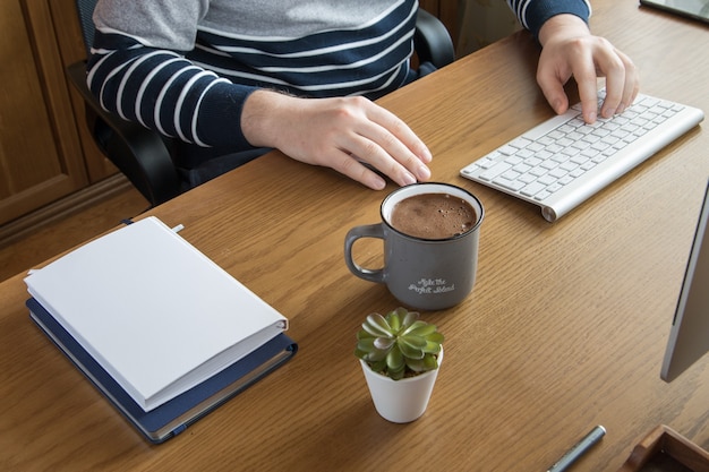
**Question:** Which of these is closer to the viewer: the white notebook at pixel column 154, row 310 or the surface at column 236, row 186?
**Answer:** white notebook at pixel column 154, row 310

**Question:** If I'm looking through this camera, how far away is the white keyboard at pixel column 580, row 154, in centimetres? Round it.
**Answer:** 135

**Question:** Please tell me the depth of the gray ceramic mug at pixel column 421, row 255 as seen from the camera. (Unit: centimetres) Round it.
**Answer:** 112

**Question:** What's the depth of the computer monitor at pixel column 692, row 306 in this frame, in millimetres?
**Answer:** 923

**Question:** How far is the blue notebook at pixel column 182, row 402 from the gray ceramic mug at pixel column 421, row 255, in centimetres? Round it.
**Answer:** 24

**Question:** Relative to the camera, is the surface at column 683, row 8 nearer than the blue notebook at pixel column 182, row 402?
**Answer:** no

